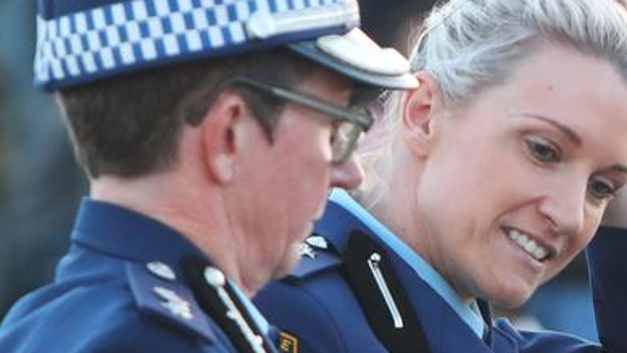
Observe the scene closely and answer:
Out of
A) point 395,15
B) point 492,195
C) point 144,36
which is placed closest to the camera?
point 144,36

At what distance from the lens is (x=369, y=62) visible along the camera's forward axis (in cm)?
580

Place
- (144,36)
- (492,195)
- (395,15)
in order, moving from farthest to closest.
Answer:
(395,15), (492,195), (144,36)

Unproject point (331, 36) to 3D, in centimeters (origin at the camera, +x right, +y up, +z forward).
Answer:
(2, 18, 573)

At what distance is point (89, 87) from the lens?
18.3ft

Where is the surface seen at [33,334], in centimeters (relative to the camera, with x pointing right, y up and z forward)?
(-34, -19, 546)

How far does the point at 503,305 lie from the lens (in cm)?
683

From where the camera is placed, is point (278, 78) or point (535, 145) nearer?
point (278, 78)

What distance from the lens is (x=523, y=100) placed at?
676cm

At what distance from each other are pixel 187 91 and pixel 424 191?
1.32 meters

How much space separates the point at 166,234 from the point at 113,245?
0.22 ft

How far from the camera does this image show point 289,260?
5776 millimetres

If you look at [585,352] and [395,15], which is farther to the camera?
[395,15]

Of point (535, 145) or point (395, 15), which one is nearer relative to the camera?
point (535, 145)

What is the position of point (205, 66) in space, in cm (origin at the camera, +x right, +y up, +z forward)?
(-13, 13, 552)

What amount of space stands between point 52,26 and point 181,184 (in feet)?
0.93

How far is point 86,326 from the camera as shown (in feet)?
17.5

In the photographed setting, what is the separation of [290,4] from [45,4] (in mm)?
316

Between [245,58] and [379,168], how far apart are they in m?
1.40

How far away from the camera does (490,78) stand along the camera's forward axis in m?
6.79

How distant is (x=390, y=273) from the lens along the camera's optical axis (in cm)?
670

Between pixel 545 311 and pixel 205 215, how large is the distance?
9.08m

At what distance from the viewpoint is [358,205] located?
6899 millimetres
